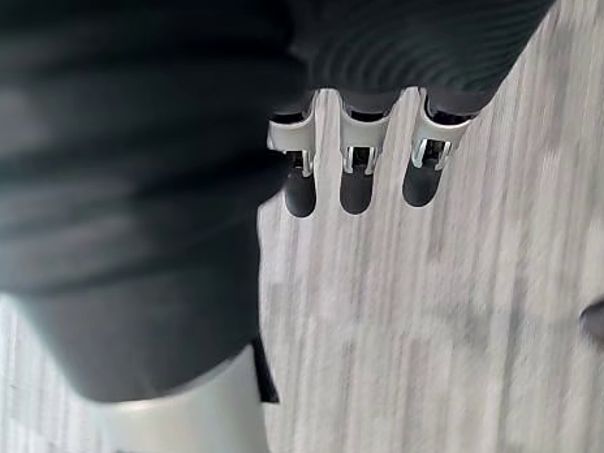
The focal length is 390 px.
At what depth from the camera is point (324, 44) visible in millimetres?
72

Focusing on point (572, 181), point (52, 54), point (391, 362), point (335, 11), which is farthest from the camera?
point (391, 362)

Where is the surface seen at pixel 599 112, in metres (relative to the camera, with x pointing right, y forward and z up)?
(0.415, 0.533, 0.159)

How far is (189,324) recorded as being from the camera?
0.190 ft

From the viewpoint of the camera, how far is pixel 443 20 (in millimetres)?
72

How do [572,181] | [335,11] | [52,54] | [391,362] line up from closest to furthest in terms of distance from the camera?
[52,54], [335,11], [572,181], [391,362]

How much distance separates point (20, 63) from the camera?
0.045 metres

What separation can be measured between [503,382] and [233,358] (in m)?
0.642

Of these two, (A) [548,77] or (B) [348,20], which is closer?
(B) [348,20]

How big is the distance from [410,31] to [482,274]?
59.5cm

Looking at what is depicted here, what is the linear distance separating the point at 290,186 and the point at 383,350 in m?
0.592

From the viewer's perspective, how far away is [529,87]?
0.578m

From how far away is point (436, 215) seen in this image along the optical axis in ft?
2.092

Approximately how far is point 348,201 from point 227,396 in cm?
13.1

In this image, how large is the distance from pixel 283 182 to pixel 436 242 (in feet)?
2.004

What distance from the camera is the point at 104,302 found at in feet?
0.186

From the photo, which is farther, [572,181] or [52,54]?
[572,181]

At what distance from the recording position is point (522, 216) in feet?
1.879

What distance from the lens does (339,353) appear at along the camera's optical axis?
0.722 m

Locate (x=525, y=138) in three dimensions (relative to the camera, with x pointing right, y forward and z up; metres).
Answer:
(0.333, 0.576, 0.131)

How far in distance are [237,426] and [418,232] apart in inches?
24.58

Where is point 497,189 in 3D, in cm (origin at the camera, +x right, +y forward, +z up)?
(30.1, 59.2, 5.7)

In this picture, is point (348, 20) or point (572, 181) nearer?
point (348, 20)
